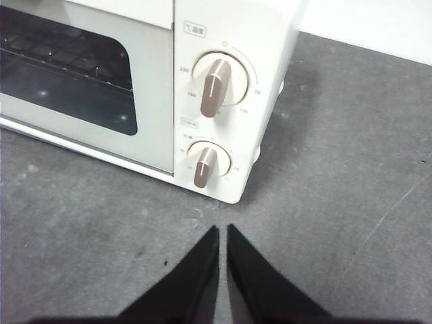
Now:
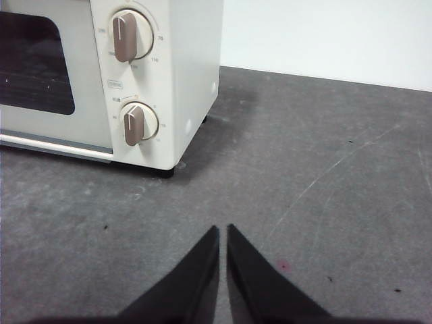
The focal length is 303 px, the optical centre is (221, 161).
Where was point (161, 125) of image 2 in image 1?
[234, 167]
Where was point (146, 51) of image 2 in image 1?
[235, 101]
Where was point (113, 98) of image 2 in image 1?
[184, 135]
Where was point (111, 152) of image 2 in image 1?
[172, 175]
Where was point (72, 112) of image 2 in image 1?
[134, 133]
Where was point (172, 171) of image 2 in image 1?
hidden
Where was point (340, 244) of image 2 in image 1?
[405, 310]
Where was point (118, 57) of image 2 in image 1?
[203, 111]
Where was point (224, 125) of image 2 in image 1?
[283, 123]
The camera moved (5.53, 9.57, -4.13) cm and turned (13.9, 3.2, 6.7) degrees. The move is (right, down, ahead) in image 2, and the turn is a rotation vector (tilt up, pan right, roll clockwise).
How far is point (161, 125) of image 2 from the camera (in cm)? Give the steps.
Match in image 1: (234, 167)
Lens distortion: small
Without the rotation = (234, 167) rotated by (-13.9, -3.2, -6.7) degrees = (222, 242)
Parallax in y = 242 − 125 = 117 px
Pixels from centre = 242 − 161 = 81 px
Depth = (focal length × move down − pixels from centre × move ahead) / parallax = (303 × 9.57 − 81 × (-4.13)) / 117 = (2899.71 − (-334.53)) / 117 = 3234.24 / 117 = 27.6 cm
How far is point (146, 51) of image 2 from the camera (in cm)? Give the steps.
Match in image 1: (235, 101)
Lens distortion: small
Without the rotation = (235, 101) rotated by (-13.9, -3.2, -6.7) degrees = (215, 175)
Parallax in y = 175 − 51 = 124 px
Pixels from centre = 175 − 161 = 14 px
Depth = (focal length × move down − pixels from centre × move ahead) / parallax = (303 × 9.57 − 14 × (-4.13)) / 124 = (2899.71 − (-57.82)) / 124 = 2957.53 / 124 = 23.9 cm
